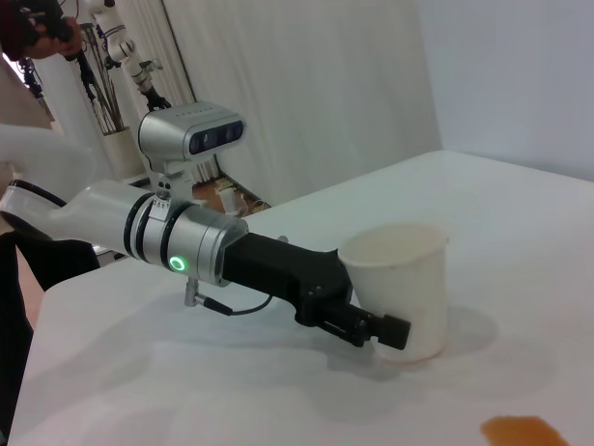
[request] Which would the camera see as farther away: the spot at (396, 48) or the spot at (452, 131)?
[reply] the spot at (396, 48)
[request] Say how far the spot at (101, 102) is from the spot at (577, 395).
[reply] 4.43 m
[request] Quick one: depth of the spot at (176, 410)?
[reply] 0.43 m
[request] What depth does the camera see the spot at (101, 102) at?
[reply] 4.36 m
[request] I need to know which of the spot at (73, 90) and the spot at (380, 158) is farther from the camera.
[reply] the spot at (73, 90)
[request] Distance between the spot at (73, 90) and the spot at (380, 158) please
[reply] 2.03 m
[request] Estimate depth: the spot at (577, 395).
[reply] 0.35 m
